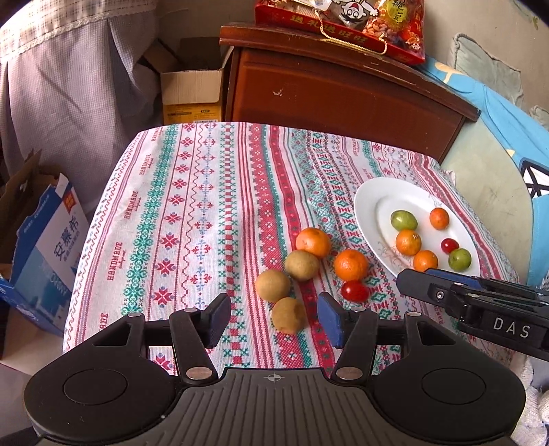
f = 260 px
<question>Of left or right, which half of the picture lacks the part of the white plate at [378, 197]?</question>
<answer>left</answer>
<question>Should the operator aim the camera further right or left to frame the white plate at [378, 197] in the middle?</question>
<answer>right</answer>
